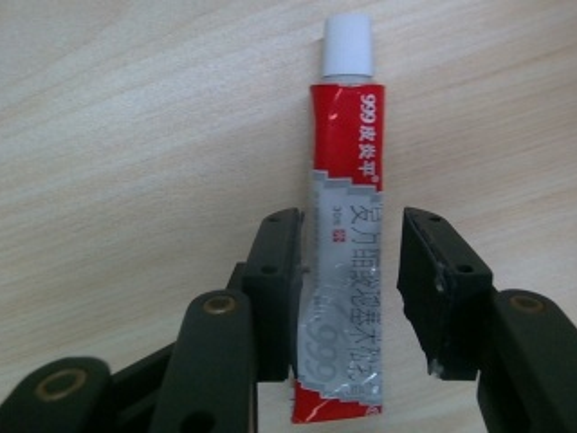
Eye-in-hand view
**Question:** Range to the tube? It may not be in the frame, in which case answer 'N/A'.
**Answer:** 10.8 cm

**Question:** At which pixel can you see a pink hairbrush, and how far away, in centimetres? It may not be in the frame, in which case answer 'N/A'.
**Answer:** N/A

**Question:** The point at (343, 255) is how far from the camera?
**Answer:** 11.3 cm

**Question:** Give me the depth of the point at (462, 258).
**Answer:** 7.6 cm

